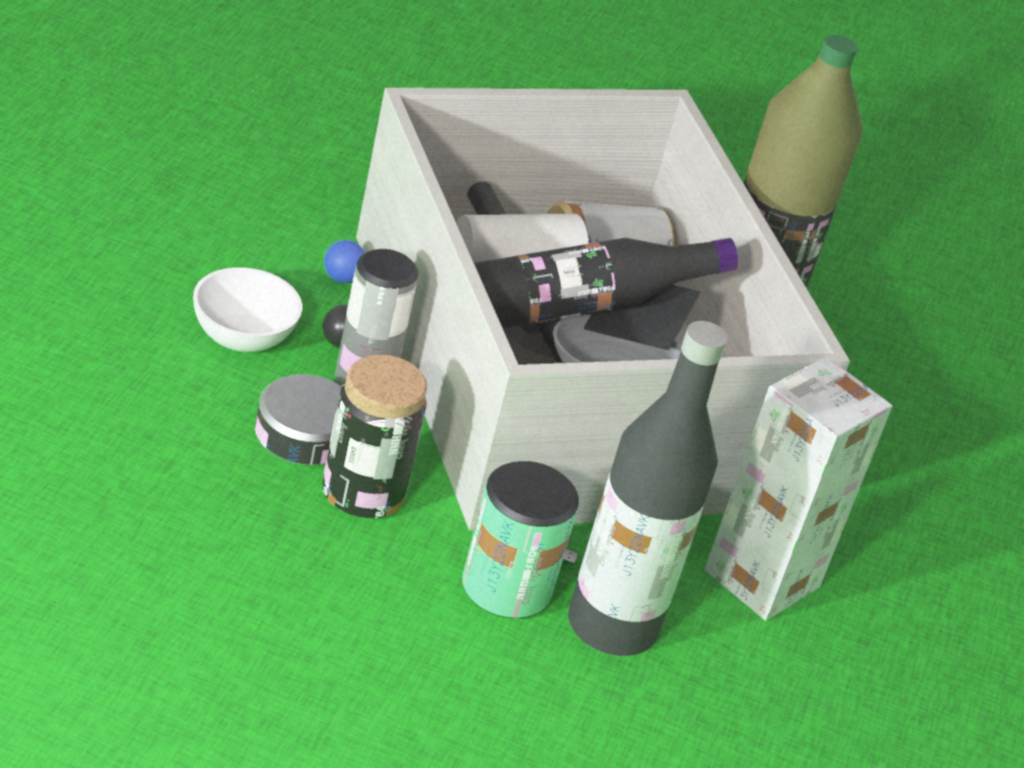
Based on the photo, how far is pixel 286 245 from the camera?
2122 mm

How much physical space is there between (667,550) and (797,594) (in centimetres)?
19.8

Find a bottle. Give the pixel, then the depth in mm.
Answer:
(650, 507), 1695 mm

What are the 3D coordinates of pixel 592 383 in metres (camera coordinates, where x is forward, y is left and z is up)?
(1.800, -0.064, 0.000)

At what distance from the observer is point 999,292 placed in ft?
7.550

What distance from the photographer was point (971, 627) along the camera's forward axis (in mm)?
1904

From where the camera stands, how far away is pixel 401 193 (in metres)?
2.014

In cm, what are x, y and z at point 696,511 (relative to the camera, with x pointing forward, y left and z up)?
(171.3, -14.0, -9.7)

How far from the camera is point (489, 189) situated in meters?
2.108

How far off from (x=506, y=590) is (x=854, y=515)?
1.220ft

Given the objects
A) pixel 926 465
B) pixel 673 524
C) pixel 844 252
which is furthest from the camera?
pixel 844 252

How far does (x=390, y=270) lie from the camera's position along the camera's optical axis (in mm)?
1900

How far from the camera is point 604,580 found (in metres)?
1.755

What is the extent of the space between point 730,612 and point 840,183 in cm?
43.1

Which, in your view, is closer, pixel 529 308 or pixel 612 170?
pixel 529 308

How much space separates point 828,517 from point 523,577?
256mm

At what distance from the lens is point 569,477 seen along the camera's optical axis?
1865mm

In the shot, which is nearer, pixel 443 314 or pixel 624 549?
pixel 624 549
